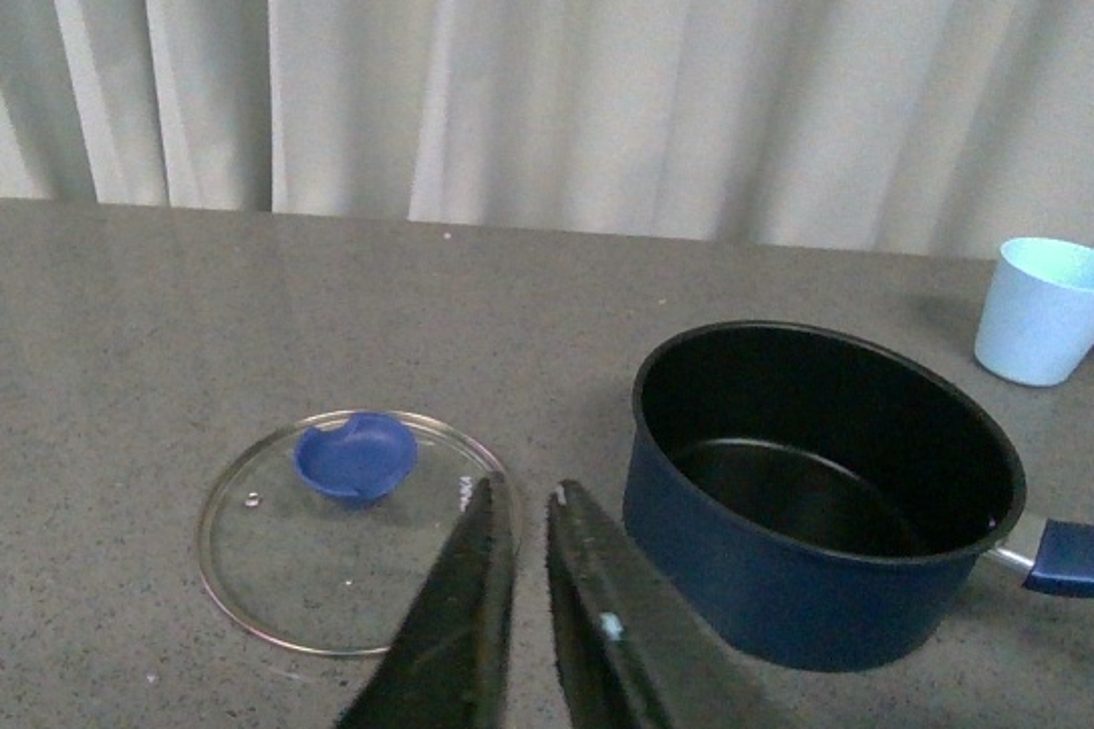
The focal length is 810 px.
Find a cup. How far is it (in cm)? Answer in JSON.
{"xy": [1036, 335], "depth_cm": 51.8}
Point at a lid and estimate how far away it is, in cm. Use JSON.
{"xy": [315, 570], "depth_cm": 39.2}
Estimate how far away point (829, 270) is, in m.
0.679
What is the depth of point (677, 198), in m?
0.706
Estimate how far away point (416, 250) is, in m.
0.699
